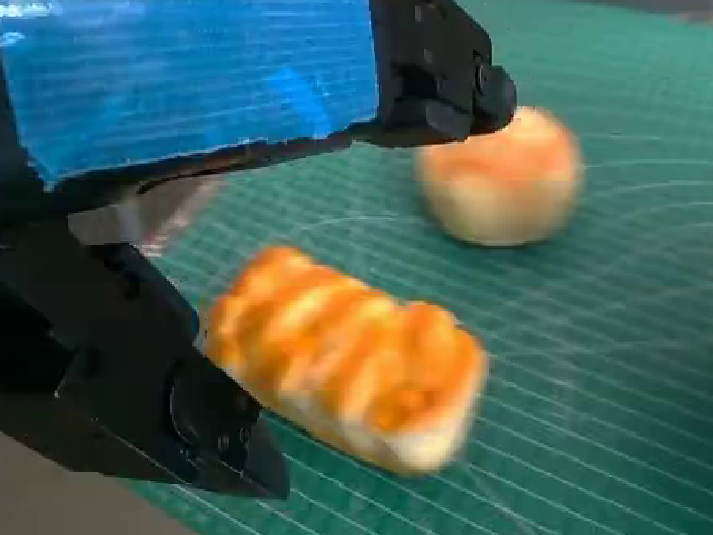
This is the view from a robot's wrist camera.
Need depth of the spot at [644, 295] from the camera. 0.274 m
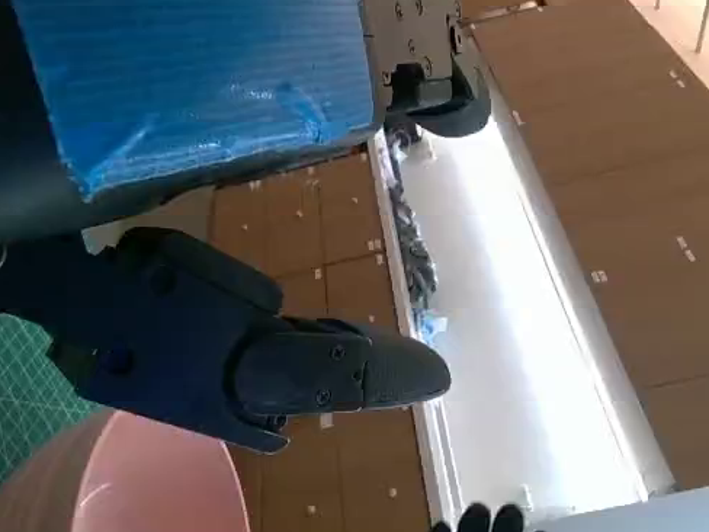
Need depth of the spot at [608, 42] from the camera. 2.624 m
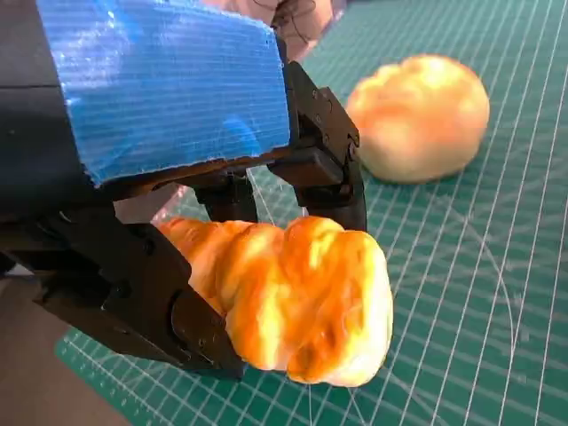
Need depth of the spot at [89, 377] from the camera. 0.178 m
